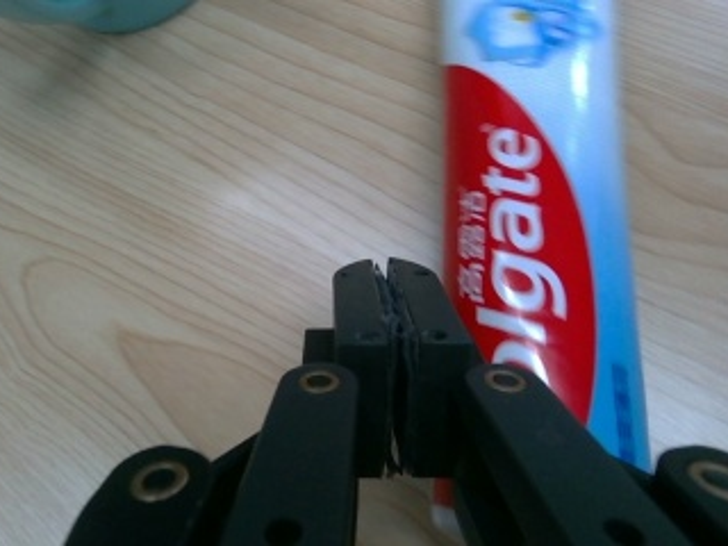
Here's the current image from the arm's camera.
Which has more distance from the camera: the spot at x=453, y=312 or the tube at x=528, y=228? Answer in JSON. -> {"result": "tube at x=528, y=228"}
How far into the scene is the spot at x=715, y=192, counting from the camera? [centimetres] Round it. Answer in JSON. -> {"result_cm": 13}
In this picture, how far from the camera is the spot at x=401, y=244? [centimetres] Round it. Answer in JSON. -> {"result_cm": 14}
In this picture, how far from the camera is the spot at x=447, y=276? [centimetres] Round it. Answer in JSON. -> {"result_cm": 10}
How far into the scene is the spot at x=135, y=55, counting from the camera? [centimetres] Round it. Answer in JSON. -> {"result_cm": 17}
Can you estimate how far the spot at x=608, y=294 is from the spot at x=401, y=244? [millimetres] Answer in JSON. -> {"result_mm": 52}
